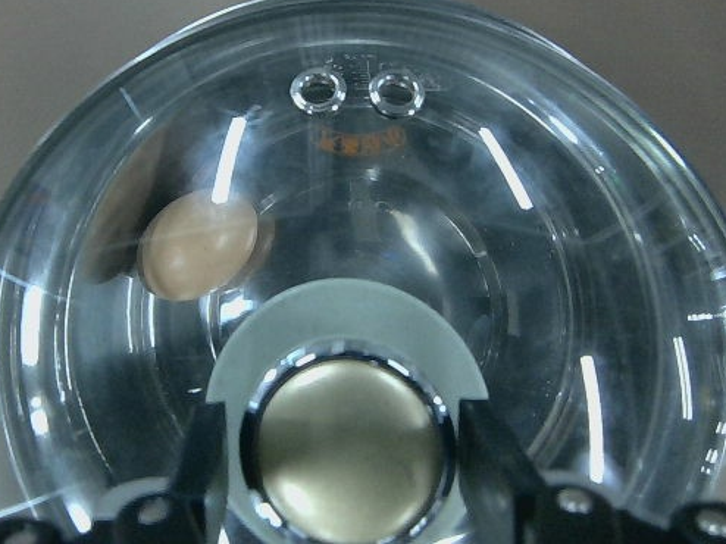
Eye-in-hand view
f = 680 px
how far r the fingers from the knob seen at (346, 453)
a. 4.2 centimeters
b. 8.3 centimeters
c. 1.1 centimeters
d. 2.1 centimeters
d
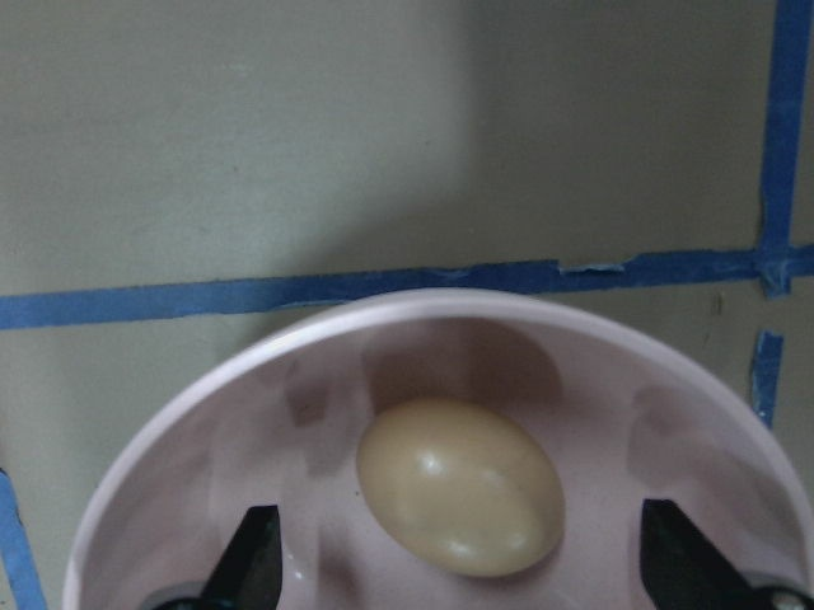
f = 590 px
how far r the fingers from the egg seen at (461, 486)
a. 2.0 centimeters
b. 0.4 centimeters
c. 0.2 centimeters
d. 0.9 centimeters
a
